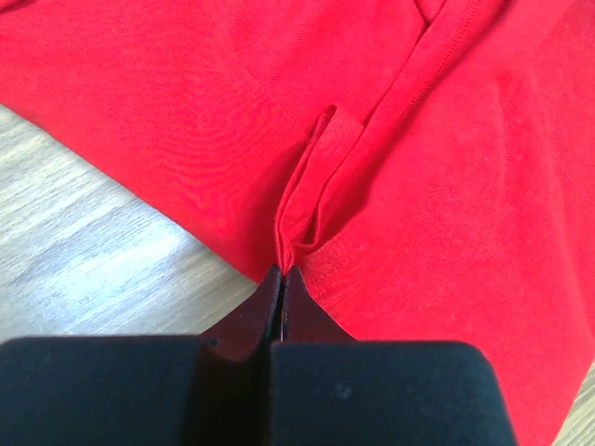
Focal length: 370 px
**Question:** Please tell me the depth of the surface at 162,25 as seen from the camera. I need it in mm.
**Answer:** About 159 mm.

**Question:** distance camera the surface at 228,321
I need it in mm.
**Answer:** Roughly 90 mm.

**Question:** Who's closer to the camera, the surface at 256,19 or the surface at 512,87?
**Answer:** The surface at 256,19 is closer.

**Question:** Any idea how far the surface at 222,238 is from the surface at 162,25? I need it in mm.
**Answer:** That's roughly 98 mm.

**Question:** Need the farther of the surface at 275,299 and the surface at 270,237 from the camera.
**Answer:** My answer is the surface at 270,237.

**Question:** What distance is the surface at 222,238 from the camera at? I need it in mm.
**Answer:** About 169 mm from the camera.

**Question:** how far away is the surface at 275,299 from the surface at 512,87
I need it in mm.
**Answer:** 181 mm

